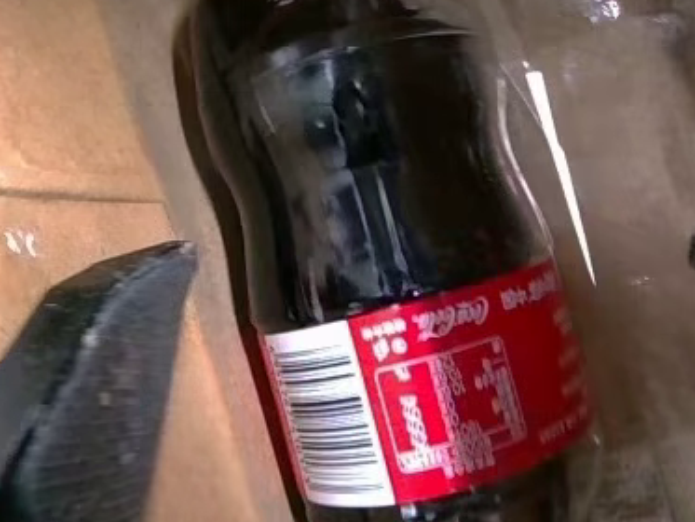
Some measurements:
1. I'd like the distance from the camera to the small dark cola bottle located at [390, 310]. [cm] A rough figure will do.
12
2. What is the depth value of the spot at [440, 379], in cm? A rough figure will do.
12
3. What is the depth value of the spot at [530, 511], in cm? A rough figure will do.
12
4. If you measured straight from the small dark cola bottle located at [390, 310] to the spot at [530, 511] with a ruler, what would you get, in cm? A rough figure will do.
4
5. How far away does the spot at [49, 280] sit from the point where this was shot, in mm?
98
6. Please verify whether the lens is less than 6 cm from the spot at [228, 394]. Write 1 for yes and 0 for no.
0
